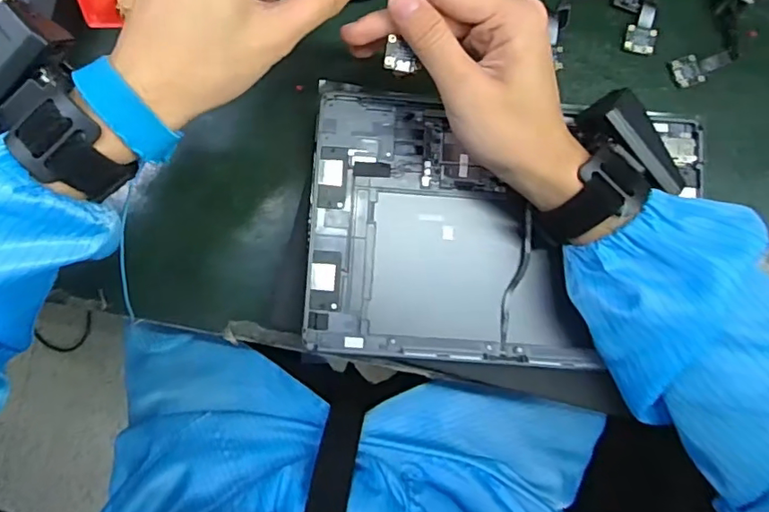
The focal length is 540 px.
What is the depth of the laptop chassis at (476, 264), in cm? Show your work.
Opposite edges: (310, 188), (701, 188)
Physical size ≈ 25.3 cm
Apparent size = 701 − 310 = 391 px
Depth = focal length × physical size / apparent size = 540 × 25.3 / 391 = 34.9 cm
